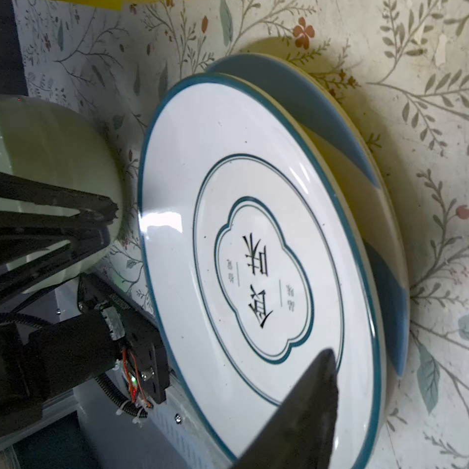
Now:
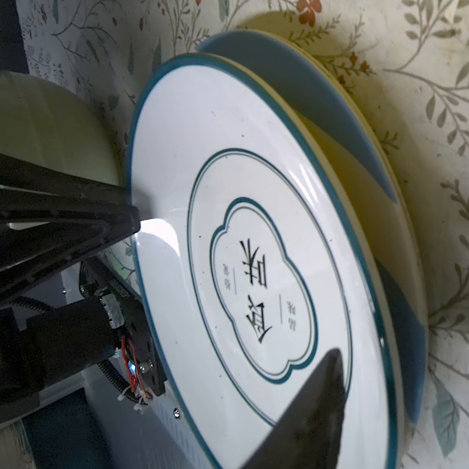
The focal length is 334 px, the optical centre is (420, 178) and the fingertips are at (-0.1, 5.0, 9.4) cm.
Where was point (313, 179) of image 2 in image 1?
[312, 175]
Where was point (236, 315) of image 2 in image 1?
[239, 305]
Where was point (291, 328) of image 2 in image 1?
[290, 309]
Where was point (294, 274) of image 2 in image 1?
[293, 260]
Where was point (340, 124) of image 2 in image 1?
[332, 129]
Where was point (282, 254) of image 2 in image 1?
[281, 244]
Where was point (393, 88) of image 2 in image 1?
[375, 98]
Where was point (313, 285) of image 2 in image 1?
[309, 269]
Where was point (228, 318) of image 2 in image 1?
[231, 309]
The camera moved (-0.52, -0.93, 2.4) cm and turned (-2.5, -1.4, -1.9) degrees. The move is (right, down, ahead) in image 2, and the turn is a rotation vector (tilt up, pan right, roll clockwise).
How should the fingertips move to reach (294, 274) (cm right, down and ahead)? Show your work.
In image 1: (293, 260)
Lens distortion: small
Corrected for the turn = (293, 260) rotated by (2.5, 1.4, 1.9) degrees = (301, 240)
Disparity in y = 240 - 274 = -34 px
Pixels from centre = 240 - 178 = 62 px
Depth = (focal length * move down - pixels from centre * move ahead) / disparity = (334 * (-0.93) - 62 * 2.4) / (-34) = (-310.62 - 148.8) / (-34) = -459.42 / (-34) = 13.5 cm
Right of the camera ~ -5.1 cm
Down from the camera ~ 3.6 cm
Offset = (right, down, depth) - fingertips = (-5.1, 3.6, 13.5) - (-0.1, 5.0, 9.4) = (-5.0, -1.4, 4.1) cm
Would closing now pinch that exact spot? no
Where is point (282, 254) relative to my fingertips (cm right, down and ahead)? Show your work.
In image 1: (281, 244)
Lens distortion: small
Corrected for the turn = (281, 244) rotated by (2.5, 1.4, 1.9) degrees = (290, 224)
Disparity in y = 224 - 254 = -30 px
Pixels from centre = 224 - 178 = 46 px
Depth = (focal length * move down - pixels from centre * move ahead) / disparity = (334 * (-0.93) - 46 * 2.4) / (-30) = (-310.62 - 110.4) / (-30) = -421.02 / (-30) = 14.0 cm
Right of the camera ~ -5.8 cm
Down from the camera ~ 3.0 cm
Offset = (right, down, depth) - fingertips = (-5.8, 3.0, 14.0) - (-0.1, 5.0, 9.4) = (-5.7, -2.0, 4.6) cm
Would closing now pinch that exact spot? no
